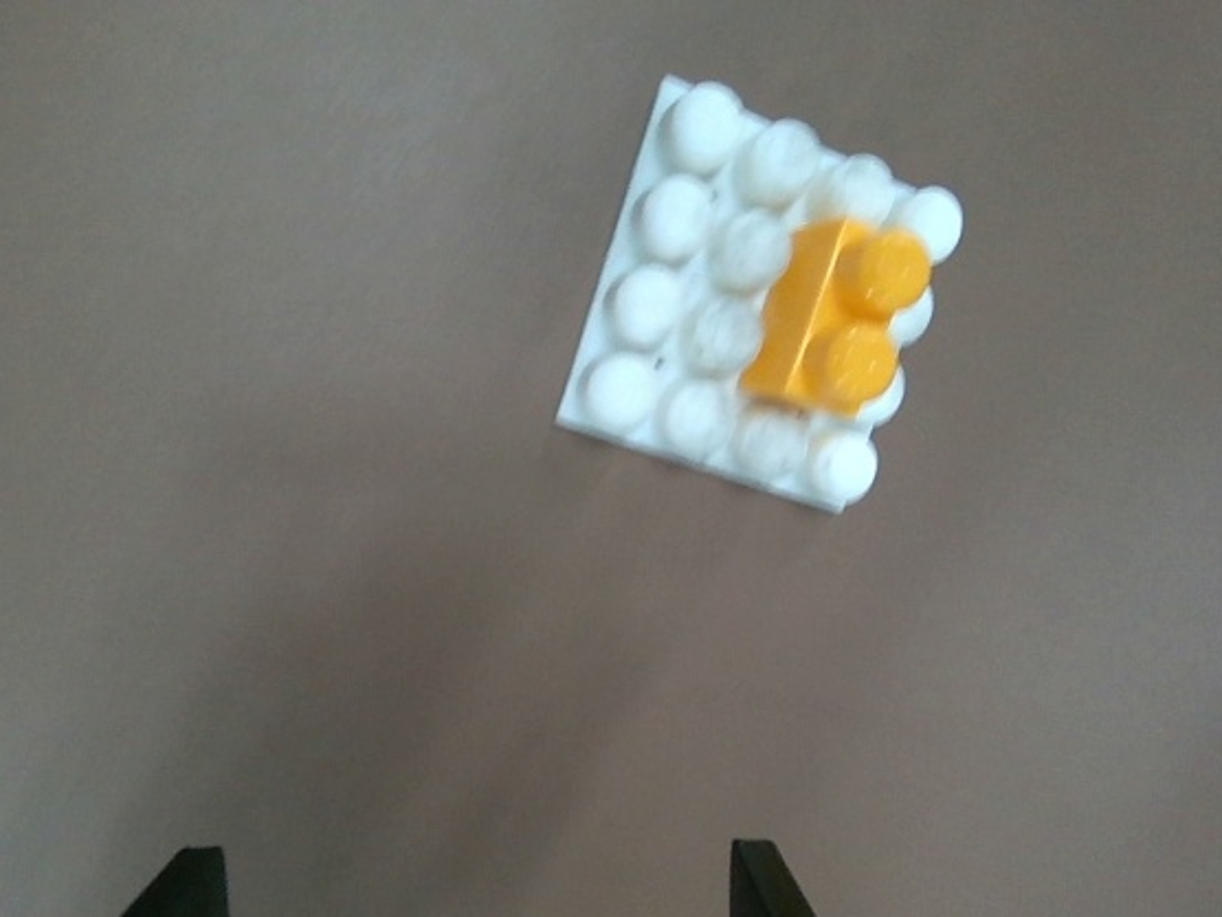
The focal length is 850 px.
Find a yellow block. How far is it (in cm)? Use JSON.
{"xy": [853, 273], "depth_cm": 28.3}
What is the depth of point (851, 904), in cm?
40.1
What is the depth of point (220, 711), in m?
0.31
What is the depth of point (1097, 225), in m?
0.36
